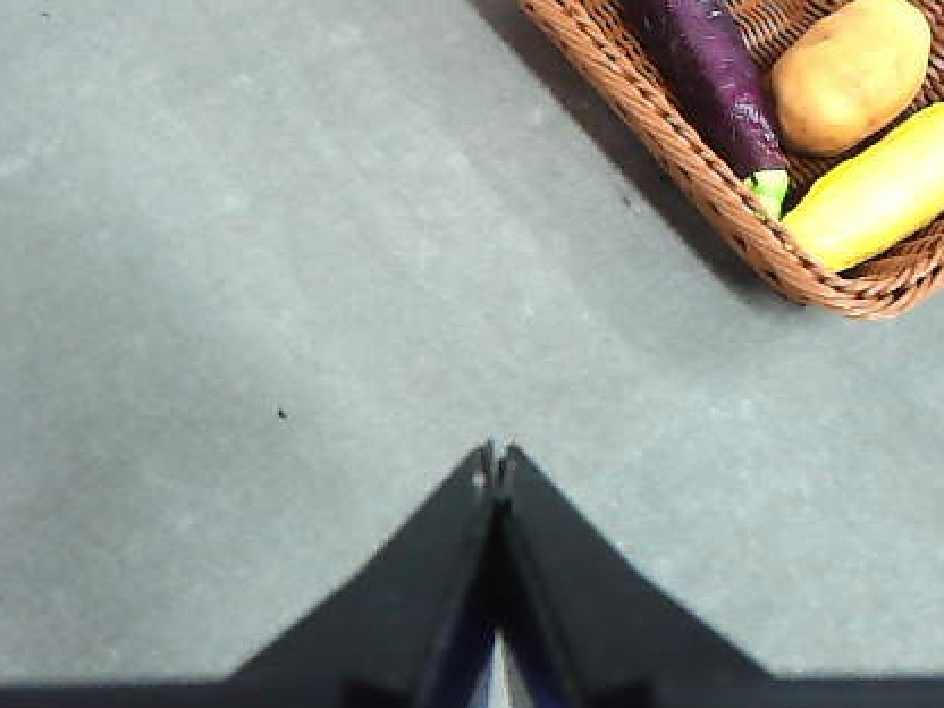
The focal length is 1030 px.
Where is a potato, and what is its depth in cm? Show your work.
Location: (854, 66)
Edges: (780, 118), (928, 26)
Apparent size = sqrt((928 - 780)^2 + (118 - 26)^2) = 174 px
Physical size ≈ 8.1 cm
Distance from the camera = focal length * physical size / apparent size = 1030 * 8.1 / 174 = 47.9 cm
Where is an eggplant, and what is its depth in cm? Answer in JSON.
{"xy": [677, 14], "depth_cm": 49.6}
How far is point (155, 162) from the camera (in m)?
0.473
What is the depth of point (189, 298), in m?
0.441
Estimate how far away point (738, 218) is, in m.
0.427
